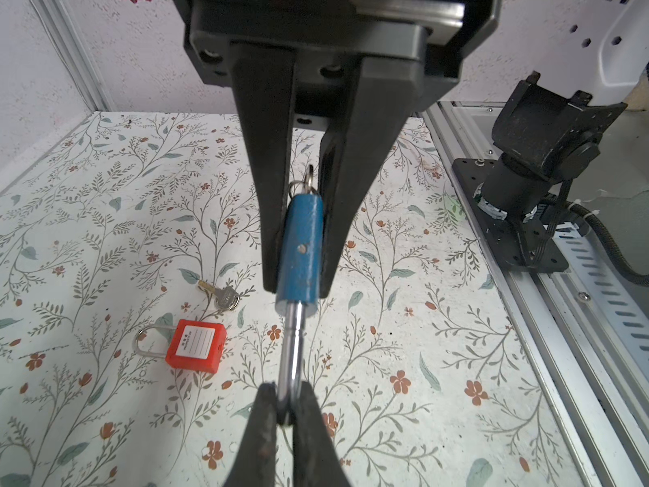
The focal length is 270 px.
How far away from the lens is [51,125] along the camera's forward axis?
0.480 meters

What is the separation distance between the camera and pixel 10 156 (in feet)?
1.340

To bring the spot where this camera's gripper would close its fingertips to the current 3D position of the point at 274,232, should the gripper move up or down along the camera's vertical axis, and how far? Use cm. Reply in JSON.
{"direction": "up", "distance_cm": 5.4}

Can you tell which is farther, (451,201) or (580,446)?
(451,201)

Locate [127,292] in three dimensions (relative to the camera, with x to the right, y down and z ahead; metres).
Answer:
(-0.226, 0.053, 0.283)

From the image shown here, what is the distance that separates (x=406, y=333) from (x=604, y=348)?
17.8cm

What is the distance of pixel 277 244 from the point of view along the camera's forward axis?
0.097 meters

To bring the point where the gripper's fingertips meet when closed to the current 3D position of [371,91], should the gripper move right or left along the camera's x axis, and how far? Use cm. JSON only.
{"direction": "right", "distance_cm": 2.9}

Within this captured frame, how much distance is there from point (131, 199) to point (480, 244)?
48.9 centimetres

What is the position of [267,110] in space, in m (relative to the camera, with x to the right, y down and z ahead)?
(-0.018, -0.039, 0.084)

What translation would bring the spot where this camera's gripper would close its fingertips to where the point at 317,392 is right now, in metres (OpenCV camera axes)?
(0.007, 0.073, 0.151)

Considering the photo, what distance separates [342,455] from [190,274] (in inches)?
9.01

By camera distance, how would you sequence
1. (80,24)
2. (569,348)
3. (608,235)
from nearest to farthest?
(569,348) < (608,235) < (80,24)

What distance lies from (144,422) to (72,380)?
0.281 feet

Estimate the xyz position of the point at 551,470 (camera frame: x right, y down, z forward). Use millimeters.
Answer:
(167, 158, 234)

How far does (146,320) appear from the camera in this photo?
0.267 metres

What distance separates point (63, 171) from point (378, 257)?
1.741 ft

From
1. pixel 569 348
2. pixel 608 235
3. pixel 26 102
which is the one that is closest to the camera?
pixel 569 348

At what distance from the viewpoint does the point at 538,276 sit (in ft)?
1.148

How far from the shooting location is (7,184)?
376 mm

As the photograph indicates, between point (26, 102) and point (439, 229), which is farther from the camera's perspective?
point (26, 102)

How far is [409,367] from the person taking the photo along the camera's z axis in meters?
0.267

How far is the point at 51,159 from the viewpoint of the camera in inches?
16.70

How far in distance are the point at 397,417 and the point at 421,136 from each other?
0.449 meters

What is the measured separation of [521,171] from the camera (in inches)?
13.90

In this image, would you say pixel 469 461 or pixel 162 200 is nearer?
pixel 469 461

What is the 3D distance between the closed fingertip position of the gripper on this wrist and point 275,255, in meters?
0.047
